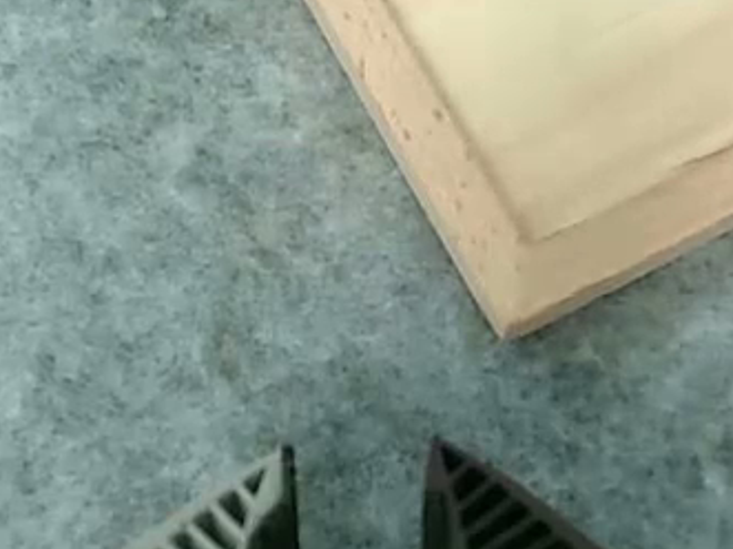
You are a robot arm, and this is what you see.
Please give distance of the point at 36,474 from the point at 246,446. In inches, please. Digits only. 1.3
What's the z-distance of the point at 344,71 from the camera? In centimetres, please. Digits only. 17.4
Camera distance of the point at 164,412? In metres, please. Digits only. 0.157
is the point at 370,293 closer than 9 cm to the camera No.
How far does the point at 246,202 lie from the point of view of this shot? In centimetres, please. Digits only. 16.8
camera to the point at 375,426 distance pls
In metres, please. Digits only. 0.154
